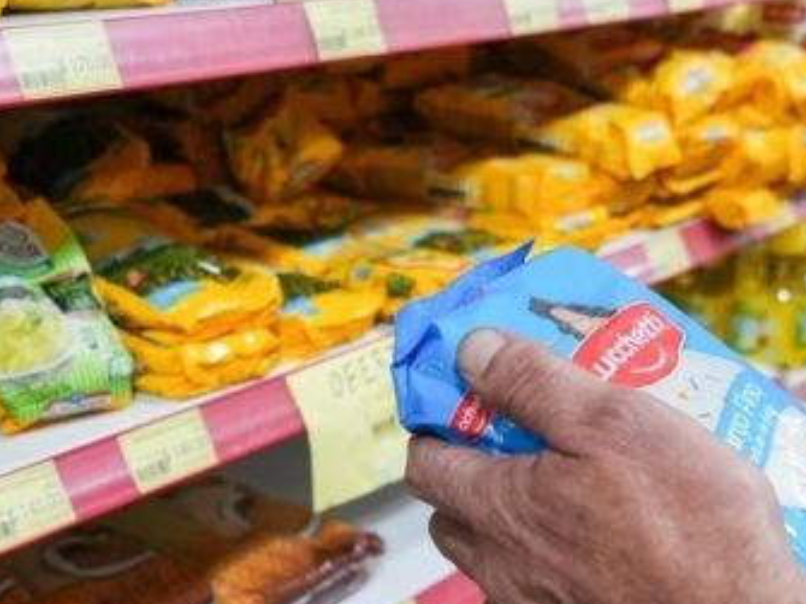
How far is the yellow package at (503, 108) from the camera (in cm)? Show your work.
Edge pixels: (414, 97), (581, 112)
Physical size ≈ 23.4 cm
Size in pixels = √((581 − 414)² + (112 − 97)²) = 168 px
Focal length ≈ 1350 px
Distance from the camera = focal length × physical size / size in pixels = 1350 × 23.4 / 168 = 188.0 cm
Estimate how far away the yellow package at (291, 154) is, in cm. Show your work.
Edge pixels: (239, 189), (328, 124)
Physical size ≈ 13.6 cm
Size in pixels = √((328 − 239)² + (189 − 124)²) = 110 px
Distance from the camera = focal length × physical size / size in pixels = 1350 × 13.6 / 110 = 166.9 cm
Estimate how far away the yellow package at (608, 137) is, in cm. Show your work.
Edge pixels: (546, 123), (677, 162)
Physical size ≈ 17.8 cm
Size in pixels = √((677 − 546)² + (162 − 123)²) = 137 px
Distance from the camera = focal length × physical size / size in pixels = 1350 × 17.8 / 137 = 175.4 cm
